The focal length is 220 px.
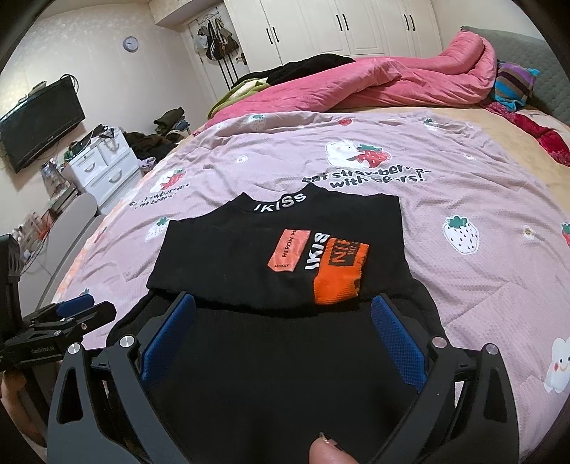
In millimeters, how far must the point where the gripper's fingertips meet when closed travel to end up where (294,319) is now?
108

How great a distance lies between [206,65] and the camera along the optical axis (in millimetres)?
2408

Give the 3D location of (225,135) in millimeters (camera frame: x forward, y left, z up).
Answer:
(681, 200, 340)

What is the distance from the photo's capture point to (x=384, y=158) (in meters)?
0.410

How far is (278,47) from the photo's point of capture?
180.0 centimetres

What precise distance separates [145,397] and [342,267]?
0.738ft

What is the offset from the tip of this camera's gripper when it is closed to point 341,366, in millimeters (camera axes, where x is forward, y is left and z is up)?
(38, -51, -83)

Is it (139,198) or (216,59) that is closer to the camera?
(139,198)

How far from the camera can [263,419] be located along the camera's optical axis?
14.4 centimetres

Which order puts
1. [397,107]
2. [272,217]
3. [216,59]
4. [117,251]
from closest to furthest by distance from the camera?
[272,217] → [117,251] → [397,107] → [216,59]

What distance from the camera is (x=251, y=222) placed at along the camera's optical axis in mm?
358

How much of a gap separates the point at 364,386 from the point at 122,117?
97.75 inches

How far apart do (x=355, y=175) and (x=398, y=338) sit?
1.199 ft

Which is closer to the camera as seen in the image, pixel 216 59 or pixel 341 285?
pixel 341 285

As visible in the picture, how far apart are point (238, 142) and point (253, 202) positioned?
0.339m

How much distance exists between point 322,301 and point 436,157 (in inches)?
16.02

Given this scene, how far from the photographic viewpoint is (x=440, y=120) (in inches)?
18.72

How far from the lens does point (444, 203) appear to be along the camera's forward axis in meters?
0.280

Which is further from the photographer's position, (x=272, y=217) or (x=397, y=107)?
(x=397, y=107)

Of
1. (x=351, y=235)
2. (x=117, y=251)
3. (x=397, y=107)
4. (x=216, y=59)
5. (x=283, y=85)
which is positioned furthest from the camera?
(x=216, y=59)

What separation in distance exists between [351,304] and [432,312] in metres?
0.090

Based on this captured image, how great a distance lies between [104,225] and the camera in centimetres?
63.5

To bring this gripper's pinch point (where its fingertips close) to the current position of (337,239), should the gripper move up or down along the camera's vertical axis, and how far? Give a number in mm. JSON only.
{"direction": "up", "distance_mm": 31}

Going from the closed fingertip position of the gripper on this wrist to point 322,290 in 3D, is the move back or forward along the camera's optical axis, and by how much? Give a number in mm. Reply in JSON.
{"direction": "forward", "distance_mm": 93}

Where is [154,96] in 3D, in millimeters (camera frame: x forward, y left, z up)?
(1838, 1497, 1610)

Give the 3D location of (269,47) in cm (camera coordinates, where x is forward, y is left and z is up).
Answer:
(181.6, 16.3, 213.3)

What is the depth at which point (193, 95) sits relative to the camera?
8.171ft
